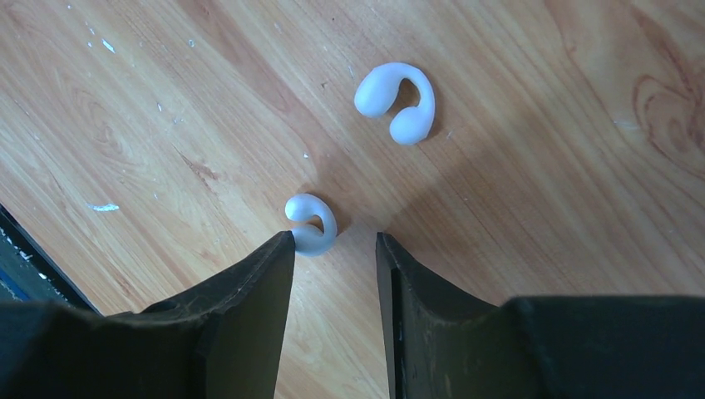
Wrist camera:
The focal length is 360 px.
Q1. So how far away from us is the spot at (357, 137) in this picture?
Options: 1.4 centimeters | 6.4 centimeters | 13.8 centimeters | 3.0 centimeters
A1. 13.8 centimeters

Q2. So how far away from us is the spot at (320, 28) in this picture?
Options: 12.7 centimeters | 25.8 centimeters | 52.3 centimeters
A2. 12.7 centimeters

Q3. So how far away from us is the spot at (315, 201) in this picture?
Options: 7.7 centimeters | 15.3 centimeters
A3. 15.3 centimeters

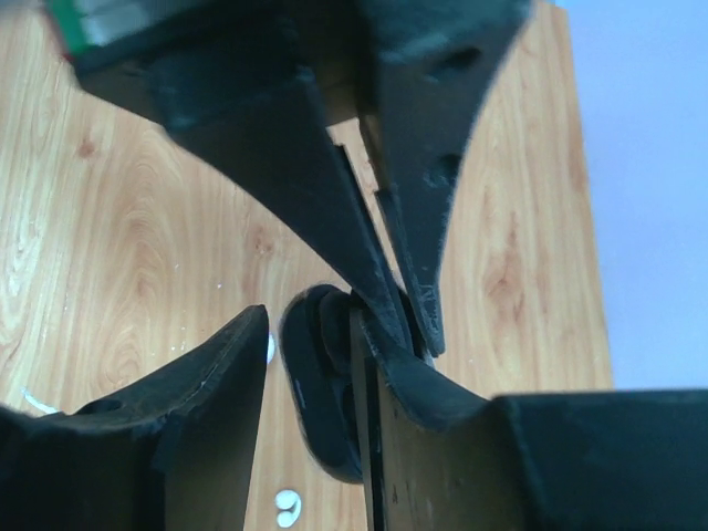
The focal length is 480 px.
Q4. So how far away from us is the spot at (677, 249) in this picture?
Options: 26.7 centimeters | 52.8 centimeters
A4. 52.8 centimeters

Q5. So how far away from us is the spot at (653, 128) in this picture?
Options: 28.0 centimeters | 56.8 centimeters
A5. 56.8 centimeters

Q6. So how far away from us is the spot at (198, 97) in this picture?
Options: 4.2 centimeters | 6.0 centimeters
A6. 6.0 centimeters

